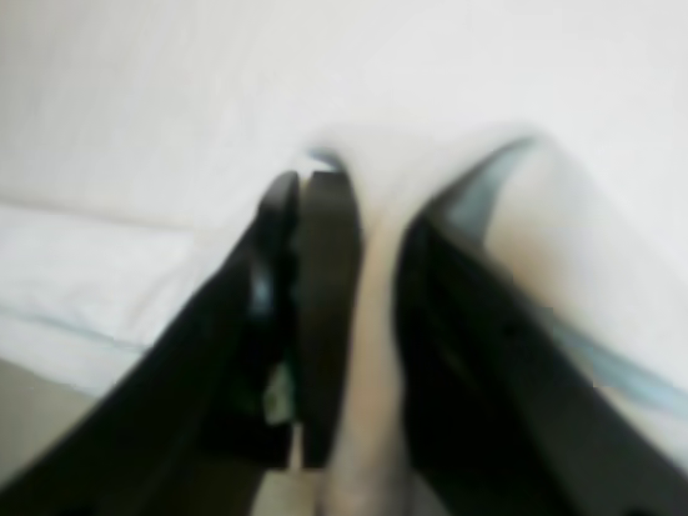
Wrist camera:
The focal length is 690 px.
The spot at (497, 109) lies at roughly 23 centimeters from the camera.
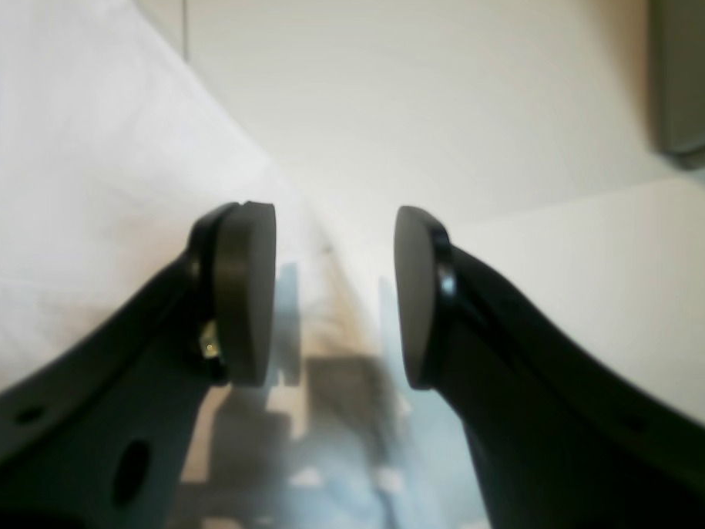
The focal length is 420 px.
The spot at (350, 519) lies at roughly 17 centimeters from the camera.
